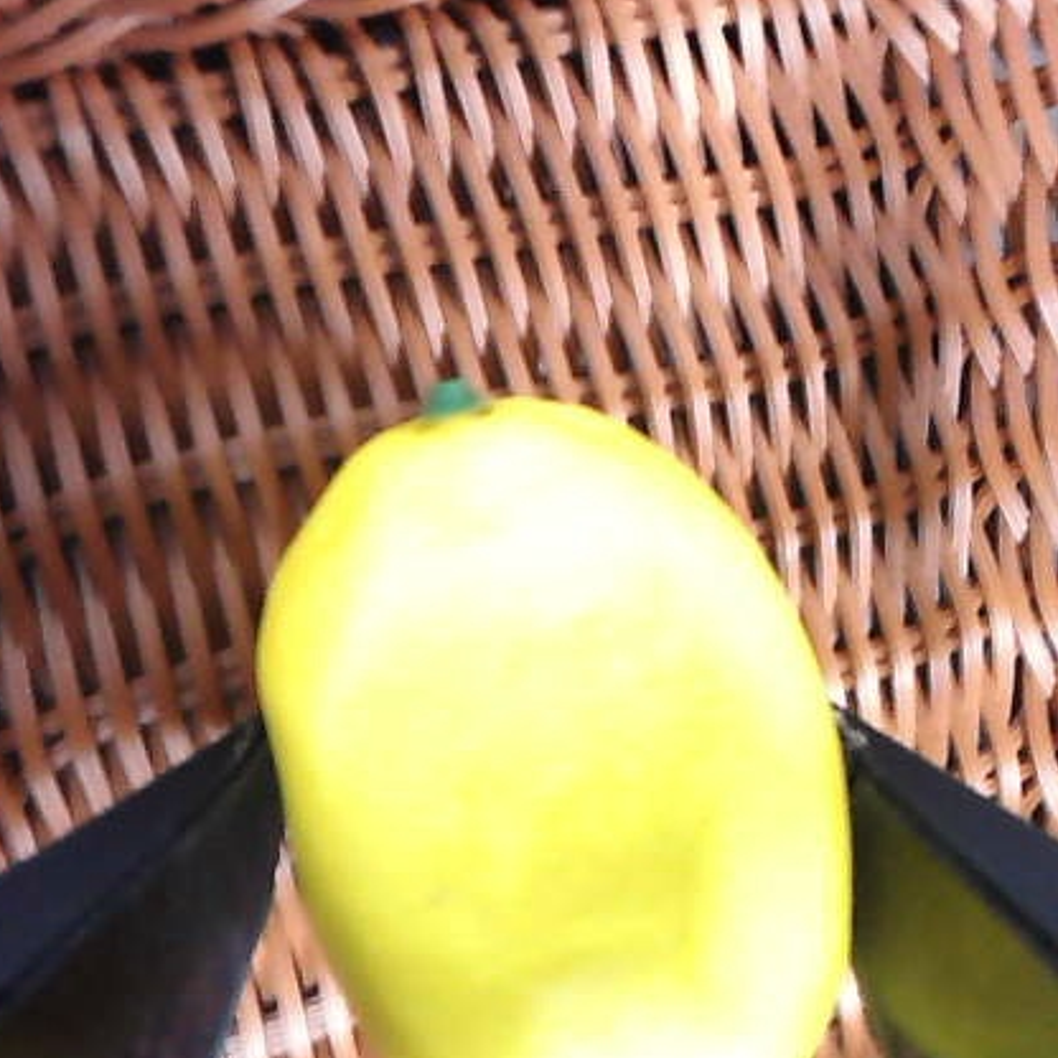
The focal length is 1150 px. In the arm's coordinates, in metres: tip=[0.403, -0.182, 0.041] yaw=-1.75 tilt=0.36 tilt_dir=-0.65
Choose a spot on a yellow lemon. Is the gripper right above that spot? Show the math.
Yellow lemon: at (555, 784)
Where the gripper would land: (549, 741)
Error right in the image ~ -0.005 m
Error up in the image ~ 0.004 m
Image right, in the arm's axes = (cos(yaw), sin(yaw)) = (cos(-1.75), sin(-1.75)) = (-0.178, -0.984)
Image up, in the arm's axes = (-sin(yaw), cos(yaw)) = (0.984, -0.178)
Move = error right * image right + error up * image up = -0.005 * (-0.178, -0.984) + 0.004 * (0.984, -0.178) = (0.005, 0.004) m
Goal = tip + move = (0.403, -0.182) + (0.005, 0.004) = (0.408, -0.178) m
Distance to move = sqrt(0.005**2 + 0.004**2) = 0.006 m
Lined up (within 0.02 m)? 0.006 < 0.02, so yes
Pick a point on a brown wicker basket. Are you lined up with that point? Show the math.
Brown wicker basket: at (860, 281)
Where the gripper would land: (549, 741)
Error right in the image ~ 0.047 m
Error up in the image ~ 0.057 m
Image right, in the arm's axes = (cos(yaw), sin(yaw)) = (cos(-1.75), sin(-1.75)) = (-0.178, -0.984)
Image up, in the arm's axes = (-sin(yaw), cos(yaw)) = (0.984, -0.178)
Move = error right * image right + error up * image up = 0.047 * (-0.178, -0.984) + 0.057 * (0.984, -0.178) = (0.048, -0.056) m
Goal = tip + move = (0.403, -0.182) + (0.048, -0.056) = (0.451, -0.238) m
Distance to move = sqrt(0.048**2 + (-0.056)**2) = 0.074 m
Lined up (within 0.02 m)? 0.074 >= 0.02, so no
